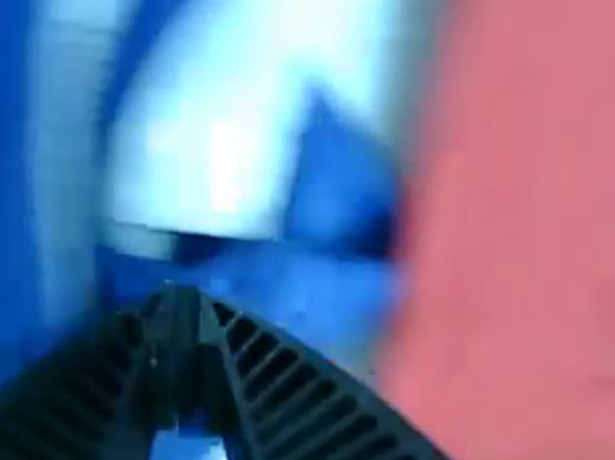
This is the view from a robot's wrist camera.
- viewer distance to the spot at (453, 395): 15.3cm.
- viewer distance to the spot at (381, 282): 14.9cm.
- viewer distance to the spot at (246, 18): 13.9cm.
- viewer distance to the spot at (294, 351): 11.2cm.
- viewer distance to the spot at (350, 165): 14.7cm.
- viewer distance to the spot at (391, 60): 14.3cm.
